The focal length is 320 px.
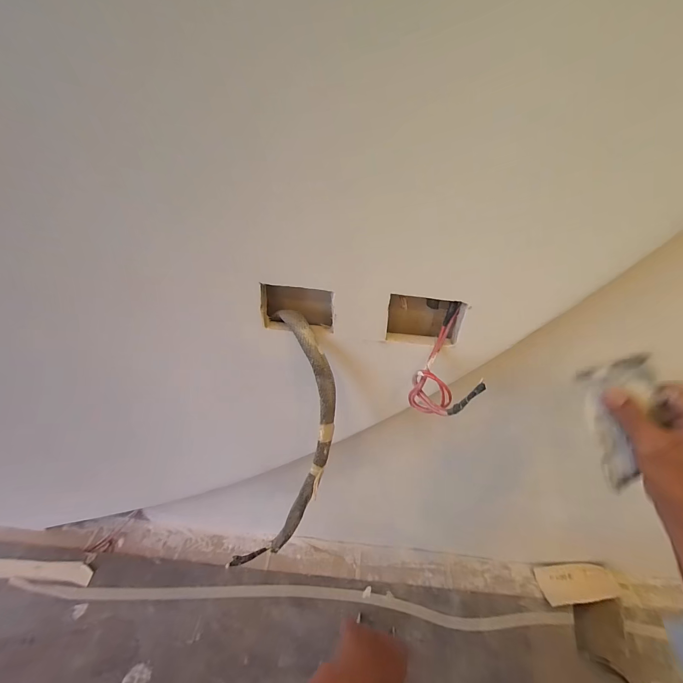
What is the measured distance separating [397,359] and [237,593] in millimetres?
625

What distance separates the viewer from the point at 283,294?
1.212 feet

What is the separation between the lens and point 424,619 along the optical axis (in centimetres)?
63.6

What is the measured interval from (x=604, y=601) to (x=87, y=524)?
1172mm

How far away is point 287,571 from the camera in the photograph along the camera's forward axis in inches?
27.55

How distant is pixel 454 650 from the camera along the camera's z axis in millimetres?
605

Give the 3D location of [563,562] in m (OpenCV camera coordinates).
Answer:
(0.512, 0.509, 0.728)

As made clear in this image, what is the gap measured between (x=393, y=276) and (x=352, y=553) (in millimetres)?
641

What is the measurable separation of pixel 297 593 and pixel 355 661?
1.347ft

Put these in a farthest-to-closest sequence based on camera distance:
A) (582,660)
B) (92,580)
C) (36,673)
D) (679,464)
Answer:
(92,580) → (582,660) → (36,673) → (679,464)

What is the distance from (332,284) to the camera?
44.1cm

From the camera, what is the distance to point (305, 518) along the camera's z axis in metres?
0.772

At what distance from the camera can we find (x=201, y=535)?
0.742 m

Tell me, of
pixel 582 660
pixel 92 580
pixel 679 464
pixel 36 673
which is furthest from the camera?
pixel 92 580

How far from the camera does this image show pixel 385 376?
0.405 meters

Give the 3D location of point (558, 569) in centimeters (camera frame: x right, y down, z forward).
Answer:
(49.2, 51.5, 71.4)

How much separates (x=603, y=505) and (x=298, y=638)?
0.715m

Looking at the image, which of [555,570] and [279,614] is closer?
[279,614]

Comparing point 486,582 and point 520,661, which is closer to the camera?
point 520,661

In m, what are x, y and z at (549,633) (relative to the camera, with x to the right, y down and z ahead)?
(0.417, 0.585, 0.632)

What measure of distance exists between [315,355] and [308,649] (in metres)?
0.616

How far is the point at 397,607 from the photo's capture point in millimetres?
649

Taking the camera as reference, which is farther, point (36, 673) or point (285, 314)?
point (36, 673)
